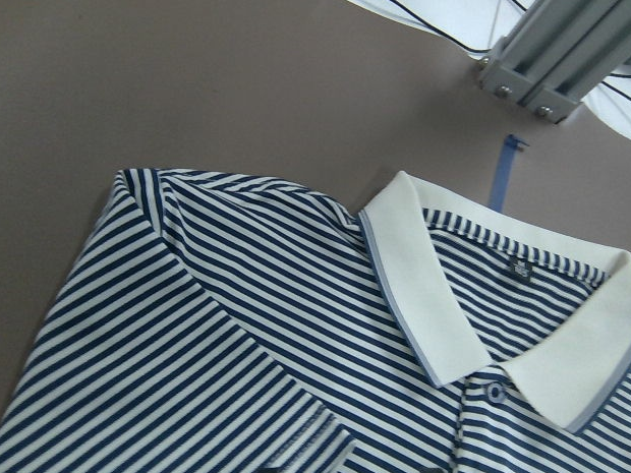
Q: Given pixel x=156, y=340 and pixel x=578, y=184, return the one closer to the camera.
A: pixel x=156, y=340
Q: How far away does pixel x=510, y=52 sit from the point where this was shot? Measure in m. Digits only.
A: 0.307
Q: Measured from the camera, is pixel x=189, y=352 farther than pixel x=479, y=32?
A: No.
Q: Please report the distance between the lens and pixel x=497, y=358. Measure in m. Digits only.
A: 0.256
Q: From where this photo was taken, how far away is pixel x=266, y=396? Measure in m. Digits only.
A: 0.212
Q: How far is pixel x=479, y=32 to pixel x=510, y=52? Measure in m. Digits only.
A: 0.269
Q: Estimate, in the real 3D scene, the distance from pixel x=578, y=184 to pixel x=266, y=396. Measure in m. Digits only.
A: 0.256
Q: Tell me how far it is between pixel x=189, y=352 and pixel x=497, y=358. Measure in m. Digits only.
A: 0.161
